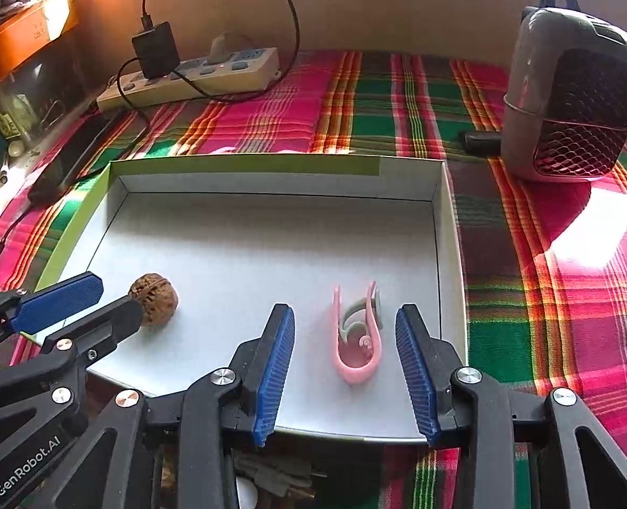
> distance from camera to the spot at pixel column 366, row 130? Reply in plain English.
The distance between the lens and the spot at pixel column 366, row 130 is 25.8 cm.
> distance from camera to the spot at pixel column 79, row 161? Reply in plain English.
The distance between the lens and the spot at pixel column 79, row 161 is 27.2 cm.
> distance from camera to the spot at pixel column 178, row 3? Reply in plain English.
The distance between the lens and the spot at pixel column 178, row 3 is 33.8 cm.
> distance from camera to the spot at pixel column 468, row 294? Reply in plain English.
The distance between the lens and the spot at pixel column 468, row 294 is 16.4 cm.
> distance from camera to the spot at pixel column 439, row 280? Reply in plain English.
The distance between the lens and the spot at pixel column 439, row 280 is 16.7 cm.
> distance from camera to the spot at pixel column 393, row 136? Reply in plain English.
The distance between the lens and the spot at pixel column 393, row 136 is 24.9 cm.
